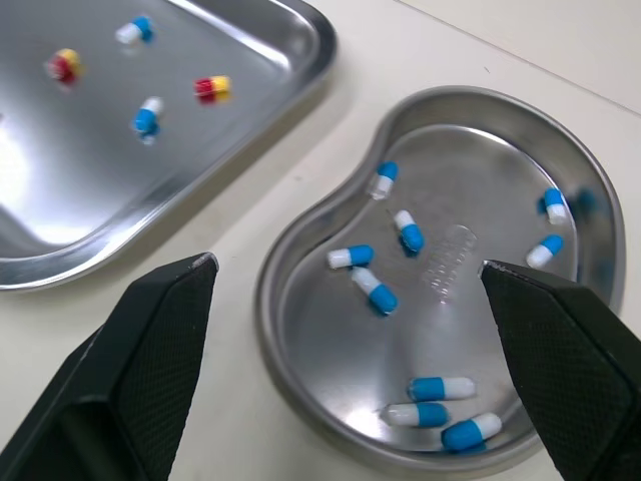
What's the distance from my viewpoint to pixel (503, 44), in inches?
That's 10.2 in.

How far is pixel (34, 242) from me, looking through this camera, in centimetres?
16.1 cm from the camera.

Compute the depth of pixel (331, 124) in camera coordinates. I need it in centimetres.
Estimated at 20.9 cm.

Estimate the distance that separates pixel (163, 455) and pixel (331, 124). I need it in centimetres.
About 17.7 cm, straight-line.

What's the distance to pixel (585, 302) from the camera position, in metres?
The depth is 0.071 m.

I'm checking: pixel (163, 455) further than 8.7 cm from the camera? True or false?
false

